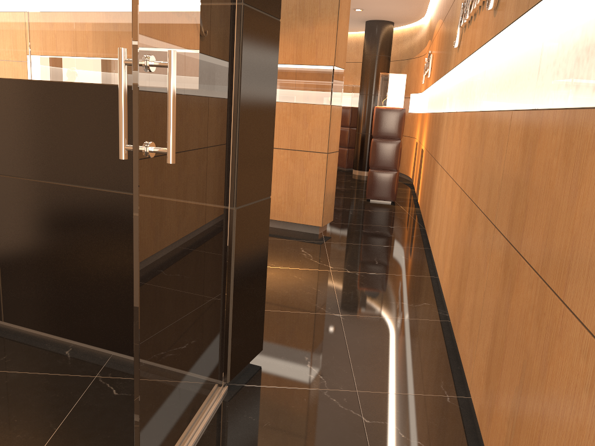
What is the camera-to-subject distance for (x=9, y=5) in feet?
8.56

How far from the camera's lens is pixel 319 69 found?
18.1ft

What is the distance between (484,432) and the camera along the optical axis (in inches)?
83.7

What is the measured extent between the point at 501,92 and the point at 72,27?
2.11 meters

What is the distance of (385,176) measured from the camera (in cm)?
815

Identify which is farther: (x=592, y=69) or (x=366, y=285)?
(x=366, y=285)

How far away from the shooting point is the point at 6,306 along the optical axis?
3.02m

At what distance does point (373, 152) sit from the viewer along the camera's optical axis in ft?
26.6

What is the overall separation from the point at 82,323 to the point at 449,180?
2.94 m

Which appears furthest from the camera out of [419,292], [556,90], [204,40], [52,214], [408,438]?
[419,292]

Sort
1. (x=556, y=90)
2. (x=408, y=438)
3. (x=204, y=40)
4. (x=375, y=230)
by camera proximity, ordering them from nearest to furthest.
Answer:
(x=556, y=90), (x=204, y=40), (x=408, y=438), (x=375, y=230)

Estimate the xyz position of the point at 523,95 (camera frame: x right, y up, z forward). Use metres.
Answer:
(0.91, 0.51, 2.07)

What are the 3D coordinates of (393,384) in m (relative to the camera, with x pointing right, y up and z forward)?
(0.51, -0.86, 2.74)

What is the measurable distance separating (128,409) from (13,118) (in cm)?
163

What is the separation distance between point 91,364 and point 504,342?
205 centimetres

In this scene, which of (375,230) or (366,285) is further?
(375,230)

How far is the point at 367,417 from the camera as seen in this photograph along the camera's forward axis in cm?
243

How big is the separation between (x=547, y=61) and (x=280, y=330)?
86.5 inches

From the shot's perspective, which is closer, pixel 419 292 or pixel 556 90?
pixel 556 90

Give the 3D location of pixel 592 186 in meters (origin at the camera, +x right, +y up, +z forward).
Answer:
(0.73, 0.09, 1.27)

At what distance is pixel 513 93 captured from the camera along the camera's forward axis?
2.25 meters

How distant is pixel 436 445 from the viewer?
2.25 m

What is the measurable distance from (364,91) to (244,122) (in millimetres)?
9434
